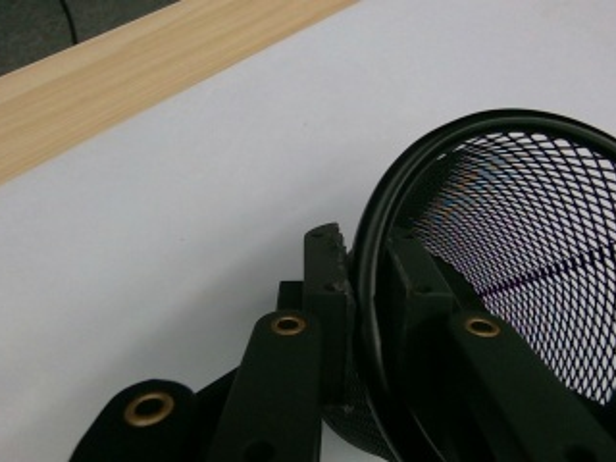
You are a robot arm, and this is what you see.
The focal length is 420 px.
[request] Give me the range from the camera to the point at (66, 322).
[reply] Approximately 19.8 cm.
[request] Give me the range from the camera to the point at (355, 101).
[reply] Approximately 26.5 cm.
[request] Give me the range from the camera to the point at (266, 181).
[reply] Approximately 23.6 cm.
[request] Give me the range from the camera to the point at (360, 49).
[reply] Approximately 28.4 cm.
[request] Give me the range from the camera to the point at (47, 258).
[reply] Approximately 21.0 cm.
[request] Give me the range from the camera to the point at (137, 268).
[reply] Approximately 21.0 cm.
